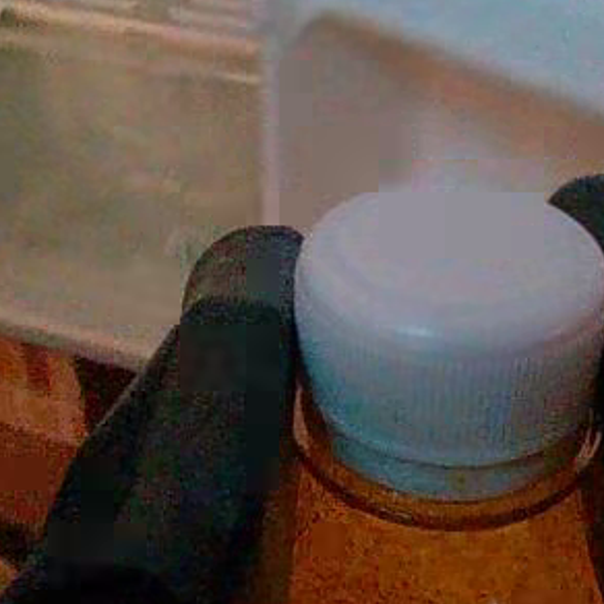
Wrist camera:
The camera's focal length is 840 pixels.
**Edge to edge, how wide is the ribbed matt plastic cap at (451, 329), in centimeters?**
2.6 centimeters.

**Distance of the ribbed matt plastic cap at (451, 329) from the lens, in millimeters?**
67 millimeters.

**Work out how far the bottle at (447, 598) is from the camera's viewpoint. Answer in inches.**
3.2 inches.

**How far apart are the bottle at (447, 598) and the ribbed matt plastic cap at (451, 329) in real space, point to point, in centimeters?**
3.1 centimeters.

